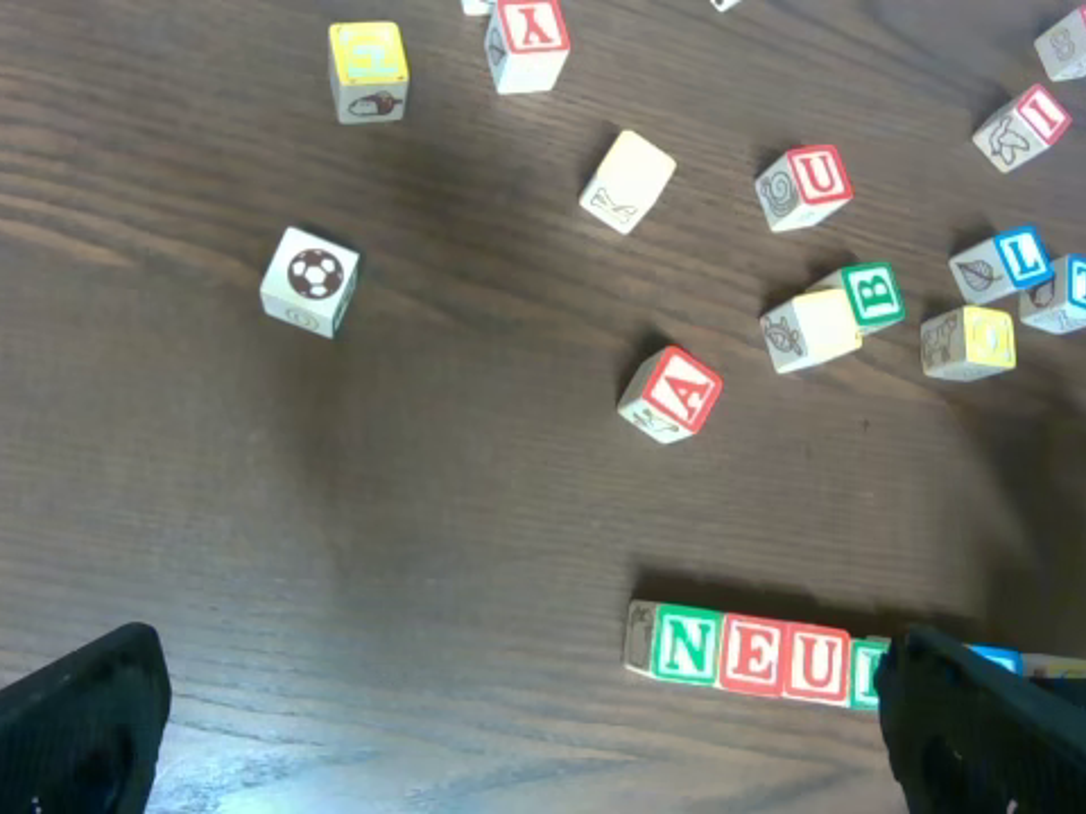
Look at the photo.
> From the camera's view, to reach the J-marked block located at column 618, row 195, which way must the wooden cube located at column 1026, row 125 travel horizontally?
Left.
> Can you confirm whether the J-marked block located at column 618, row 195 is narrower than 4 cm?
Yes.
